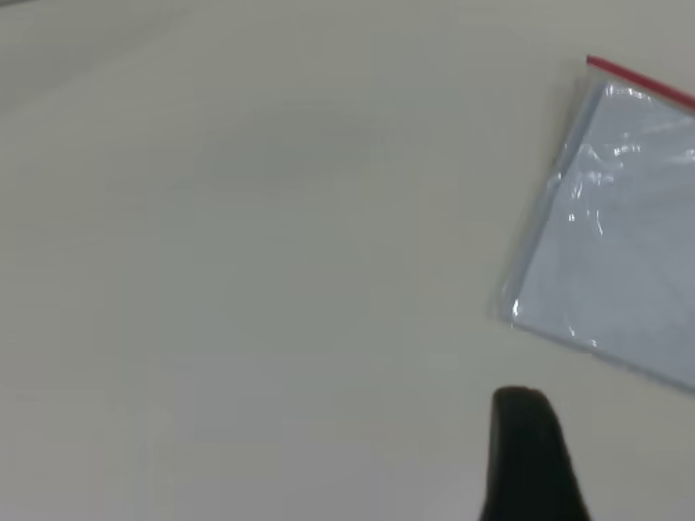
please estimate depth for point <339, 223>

Roughly 26.1 in from the viewpoint.

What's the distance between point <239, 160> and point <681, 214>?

Close to 13.8 in.

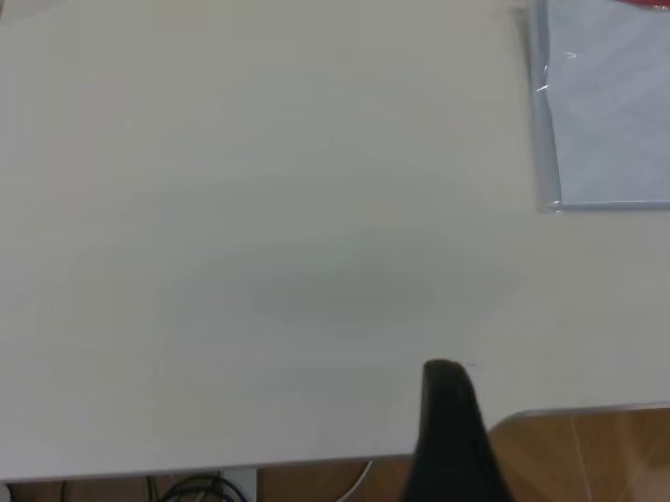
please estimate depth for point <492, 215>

Roughly 20.3 in from the viewpoint.

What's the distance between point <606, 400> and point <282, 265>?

Close to 10.0 in.

